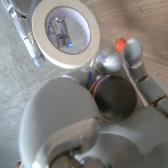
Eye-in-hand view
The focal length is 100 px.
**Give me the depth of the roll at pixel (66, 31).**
~0.249 metres

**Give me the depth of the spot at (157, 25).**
~0.213 metres

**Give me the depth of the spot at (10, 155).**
~1.228 metres

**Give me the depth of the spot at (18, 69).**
~0.856 metres

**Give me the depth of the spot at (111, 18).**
~0.404 metres

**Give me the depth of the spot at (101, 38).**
~0.675 metres

